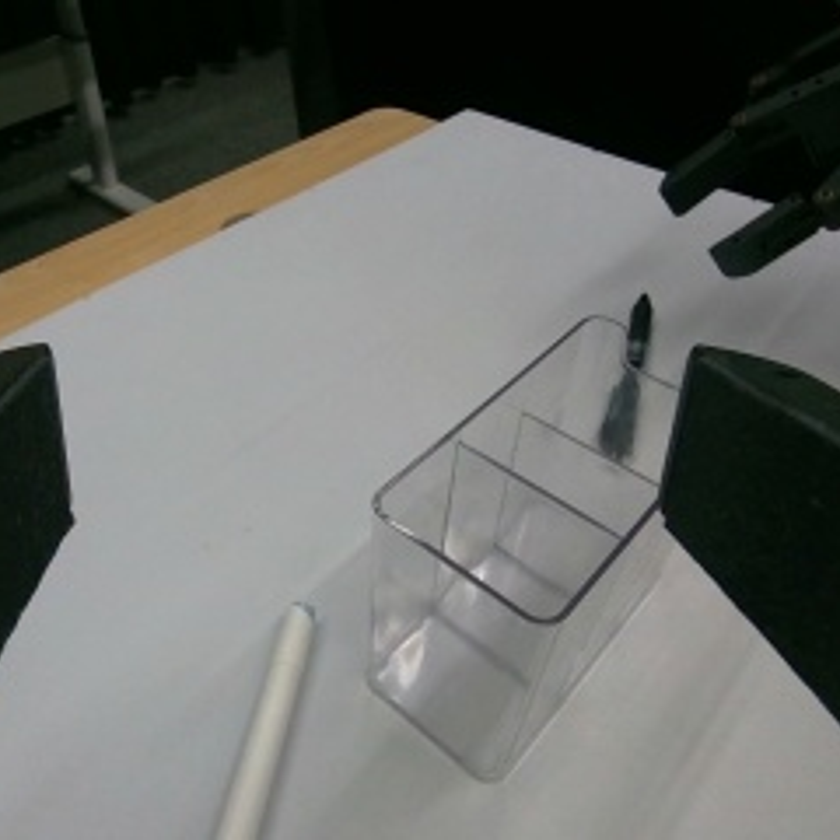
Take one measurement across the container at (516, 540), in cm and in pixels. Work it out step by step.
True size ~ 15.2 cm
Opposite edges: (390, 702), (644, 371)
Size in pixels = sqrt((644 - 390)**2 + (702 - 371)**2) = 417 px
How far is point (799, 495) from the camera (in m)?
0.081
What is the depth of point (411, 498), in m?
0.237
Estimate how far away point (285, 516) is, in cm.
34.8
